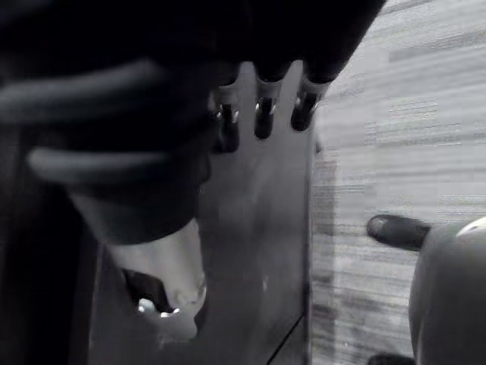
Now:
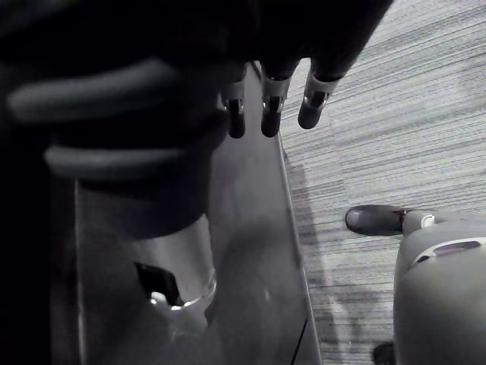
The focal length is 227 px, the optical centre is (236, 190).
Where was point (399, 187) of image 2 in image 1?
[435, 203]
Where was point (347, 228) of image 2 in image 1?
[367, 234]
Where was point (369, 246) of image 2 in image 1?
[386, 257]
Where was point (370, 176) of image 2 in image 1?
[407, 185]
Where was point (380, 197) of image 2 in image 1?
[411, 209]
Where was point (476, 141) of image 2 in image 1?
out of view
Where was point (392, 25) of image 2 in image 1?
[468, 19]
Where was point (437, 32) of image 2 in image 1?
out of view
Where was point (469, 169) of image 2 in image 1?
out of view
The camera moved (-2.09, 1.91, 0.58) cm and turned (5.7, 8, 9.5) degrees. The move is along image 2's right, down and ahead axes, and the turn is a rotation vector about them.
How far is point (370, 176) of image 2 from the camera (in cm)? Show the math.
Match in image 1: (407, 185)
Lens distortion: small
Corrected for the turn = (407, 185) rotated by (-5.7, -8, -9.5) degrees = (360, 184)
Shift in x = 360 − 370 = -10 px
Pixels from centre = 360 − 236 = 124 px
Depth = (focal length × move right − pixels from centre × move ahead) / shift = (227 × (-2.09) − 124 × 0.58) / (-10) = (-474.43 − 71.92) / (-10) = -546.35 / (-10) = 54.6 cm
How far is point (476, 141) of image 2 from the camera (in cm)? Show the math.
Match in image 1: out of view, so can't triangulate
Estimated depth ≈ 46.8 cm
